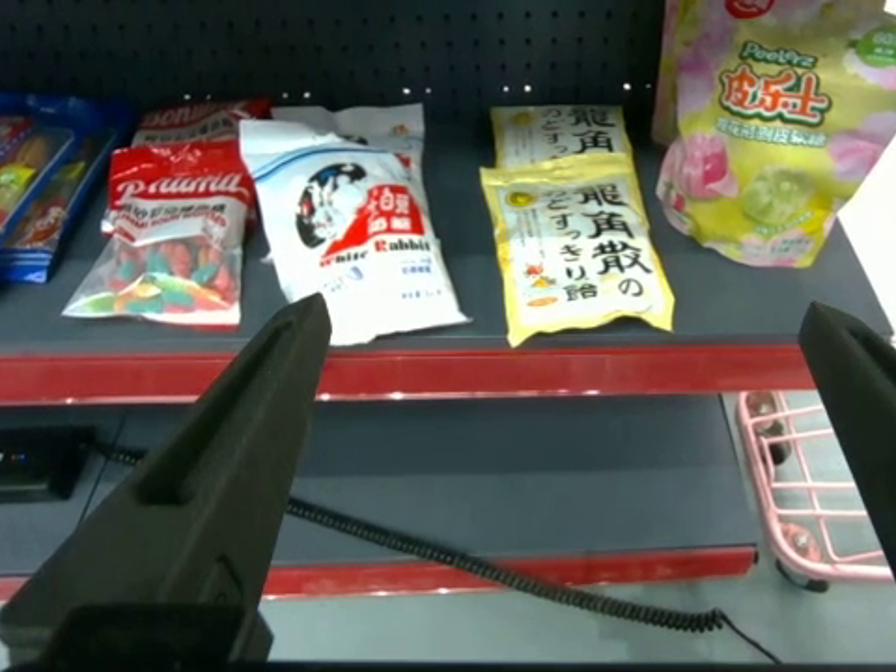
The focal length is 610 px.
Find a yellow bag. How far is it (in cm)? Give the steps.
Location: (581, 264)
Edges: (500, 261), (649, 239)
Apparent span = sqrt((649 - 500)^2 + (261 - 239)^2) = 151 px
Physical span: about 12.0 cm
Distance = focal length * physical span / apparent span = 610 * 12.0 / 151 = 48.5 cm
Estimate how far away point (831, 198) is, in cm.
45.1
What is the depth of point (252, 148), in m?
0.466
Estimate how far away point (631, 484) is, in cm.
78.3
